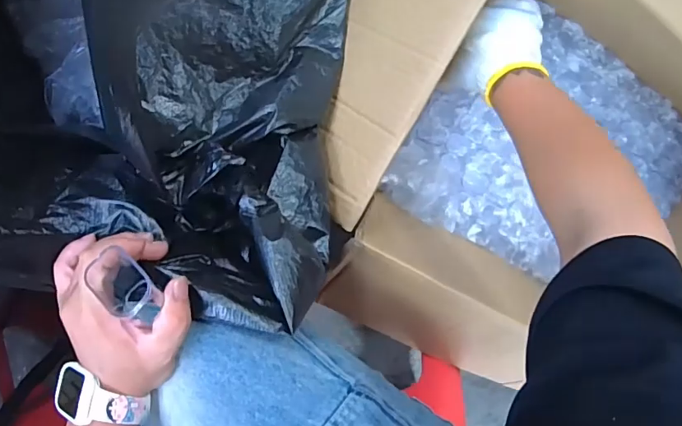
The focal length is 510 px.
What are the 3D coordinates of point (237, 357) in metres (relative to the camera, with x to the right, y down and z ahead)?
(-0.078, 0.106, 0.361)

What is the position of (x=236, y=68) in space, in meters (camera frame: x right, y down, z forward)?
(-0.094, -0.131, 0.436)

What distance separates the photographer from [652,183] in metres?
0.68

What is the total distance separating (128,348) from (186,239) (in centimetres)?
11.6

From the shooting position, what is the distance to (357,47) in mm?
487

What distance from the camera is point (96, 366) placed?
1.058 feet

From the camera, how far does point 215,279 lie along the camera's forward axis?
367 mm

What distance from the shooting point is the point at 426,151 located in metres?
0.68

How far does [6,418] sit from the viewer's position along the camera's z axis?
606 mm

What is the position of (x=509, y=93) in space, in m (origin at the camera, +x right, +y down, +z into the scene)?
(0.154, -0.114, 0.446)

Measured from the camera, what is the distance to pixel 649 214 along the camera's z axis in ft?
1.00

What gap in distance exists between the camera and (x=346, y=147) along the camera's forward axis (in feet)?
1.61

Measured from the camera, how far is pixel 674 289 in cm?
25.2

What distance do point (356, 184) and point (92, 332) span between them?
27.4 centimetres

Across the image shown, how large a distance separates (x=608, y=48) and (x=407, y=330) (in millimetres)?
480
